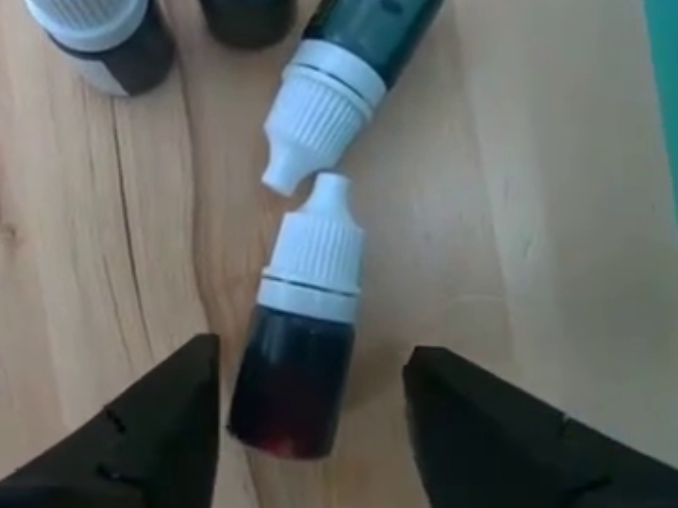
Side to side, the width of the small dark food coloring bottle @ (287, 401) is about 0.6in.
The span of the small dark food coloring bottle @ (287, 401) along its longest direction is 1.9in.
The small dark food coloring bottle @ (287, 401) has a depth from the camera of 3.9in.
